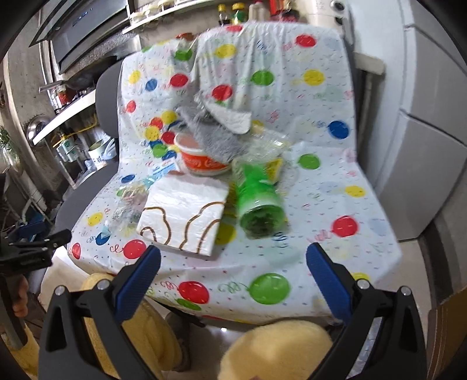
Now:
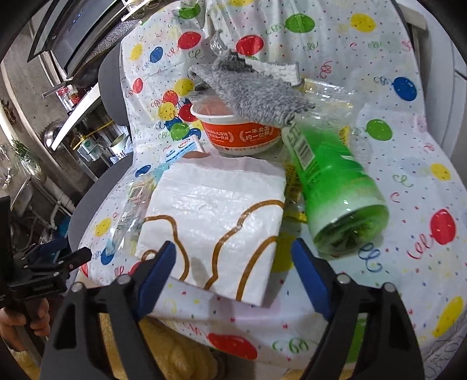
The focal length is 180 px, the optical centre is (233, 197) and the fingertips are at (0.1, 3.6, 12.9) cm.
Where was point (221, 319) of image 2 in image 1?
[187, 268]
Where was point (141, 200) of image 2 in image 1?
[133, 200]
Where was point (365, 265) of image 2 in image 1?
[275, 243]
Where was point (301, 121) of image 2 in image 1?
[241, 159]
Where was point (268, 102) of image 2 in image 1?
[221, 149]
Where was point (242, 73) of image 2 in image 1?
[211, 126]
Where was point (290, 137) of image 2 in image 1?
[235, 167]
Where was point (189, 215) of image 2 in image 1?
[172, 207]
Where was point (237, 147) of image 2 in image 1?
[202, 170]
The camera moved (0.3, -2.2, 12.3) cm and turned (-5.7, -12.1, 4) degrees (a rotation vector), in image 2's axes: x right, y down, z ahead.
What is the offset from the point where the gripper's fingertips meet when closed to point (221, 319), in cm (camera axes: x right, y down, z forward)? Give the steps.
Same point in image 1: (187, 268)
Lens distortion: too large to triangulate
Depth by eye ≈ 12.3 cm
Right of the camera ≈ -1.0 cm
Down from the camera ≈ 10.0 cm
From the fingertips = (right, down, depth) - fingertips = (-1.0, 10.0, 12.3) - (0.1, 3.6, 12.9) = (-1.1, 6.4, -0.6) cm
If I closed now, would that point be between the fingertips? no
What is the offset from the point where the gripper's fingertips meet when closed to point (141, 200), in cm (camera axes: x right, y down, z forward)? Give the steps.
Same point in image 1: (133, 200)
Lens distortion: too large to triangulate
Depth by eye ≈ 23.4 cm
Right of the camera ≈ -13.2 cm
Down from the camera ≈ 0.5 cm
From the fingertips = (right, down, depth) - fingertips = (-13.2, 0.5, 23.4) - (0.1, 3.6, 12.9) = (-13.3, -3.1, 10.5) cm
If I closed now, would that point be between the fingertips? no
